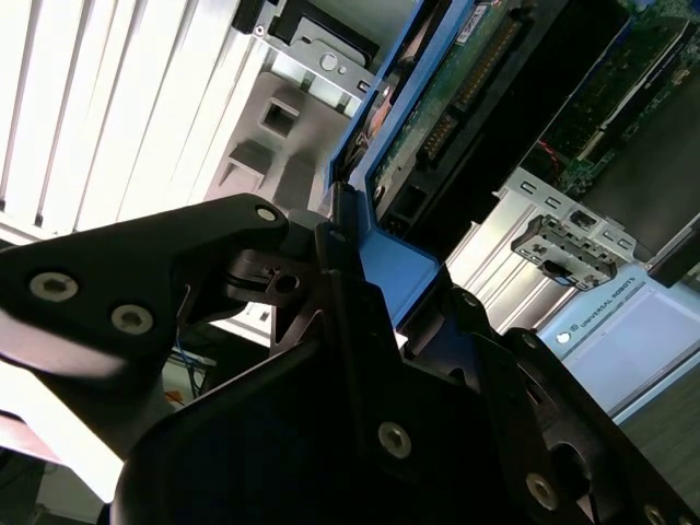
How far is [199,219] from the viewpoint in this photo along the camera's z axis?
0.099m

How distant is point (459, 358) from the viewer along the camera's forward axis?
0.349ft

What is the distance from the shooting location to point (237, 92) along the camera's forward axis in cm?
41.9

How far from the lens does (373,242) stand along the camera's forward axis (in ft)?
0.445

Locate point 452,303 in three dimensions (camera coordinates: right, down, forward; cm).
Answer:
(3.0, 1.3, 12.8)

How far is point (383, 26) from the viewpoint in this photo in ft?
0.828

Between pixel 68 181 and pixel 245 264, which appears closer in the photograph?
pixel 245 264

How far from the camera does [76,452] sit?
0.221ft

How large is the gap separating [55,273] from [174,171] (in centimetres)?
42.3

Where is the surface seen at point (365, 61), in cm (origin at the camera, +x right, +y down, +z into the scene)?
(1.0, -11.5, 25.1)

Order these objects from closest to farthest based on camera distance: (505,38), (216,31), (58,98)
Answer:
(505,38) → (216,31) → (58,98)

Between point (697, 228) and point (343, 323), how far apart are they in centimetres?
33.7

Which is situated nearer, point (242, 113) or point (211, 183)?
point (242, 113)

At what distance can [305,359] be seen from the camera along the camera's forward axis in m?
0.083

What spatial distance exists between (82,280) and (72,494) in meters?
2.387

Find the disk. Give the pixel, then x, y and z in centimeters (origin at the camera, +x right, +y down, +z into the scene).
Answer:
(438, 121), at (2.7, -4.2, 13.0)

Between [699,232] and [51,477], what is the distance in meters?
2.397

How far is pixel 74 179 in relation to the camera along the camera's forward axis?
464 millimetres
